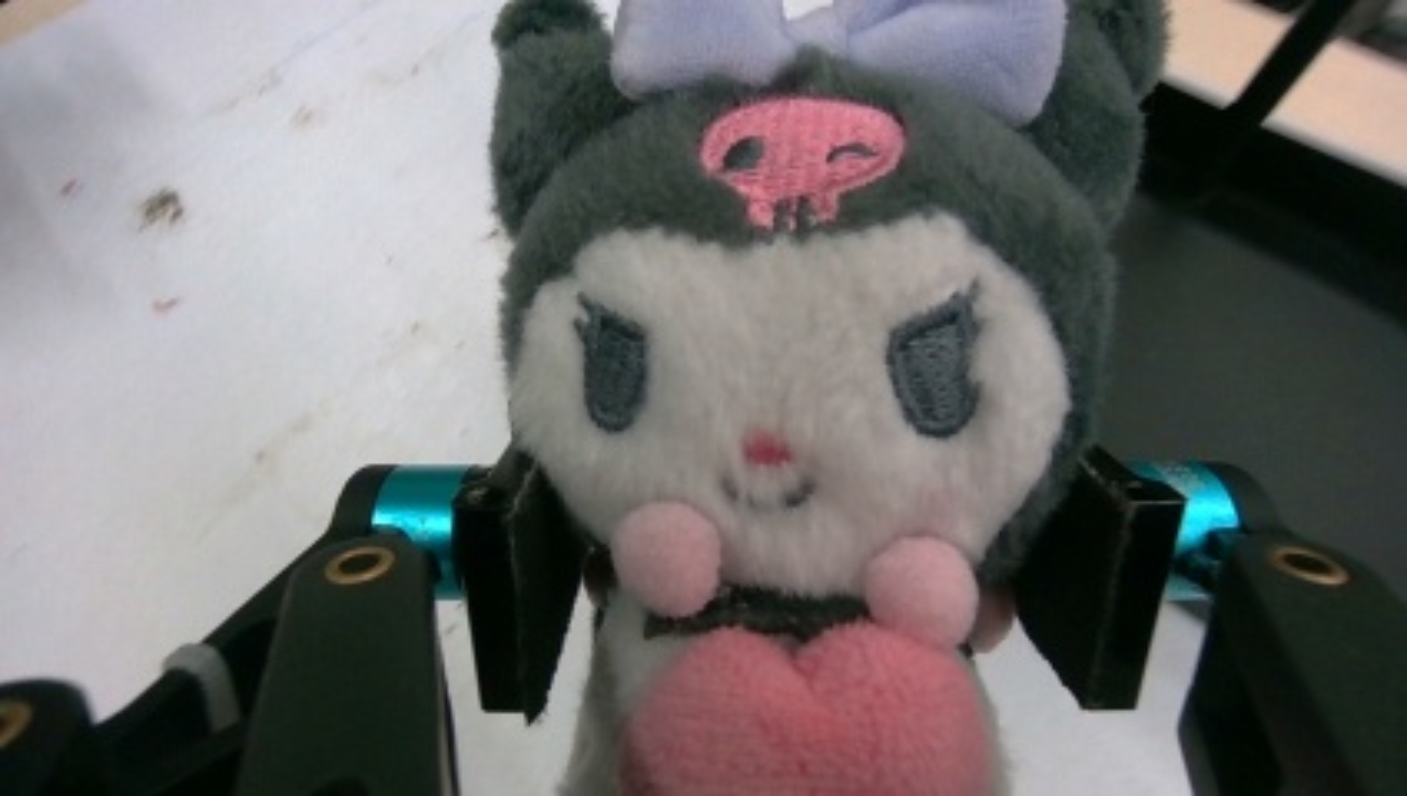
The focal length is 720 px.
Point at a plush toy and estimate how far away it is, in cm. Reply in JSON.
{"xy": [814, 194], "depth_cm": 5.4}
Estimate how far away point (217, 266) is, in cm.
29.8
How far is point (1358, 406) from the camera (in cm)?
22.9
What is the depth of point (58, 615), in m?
0.237
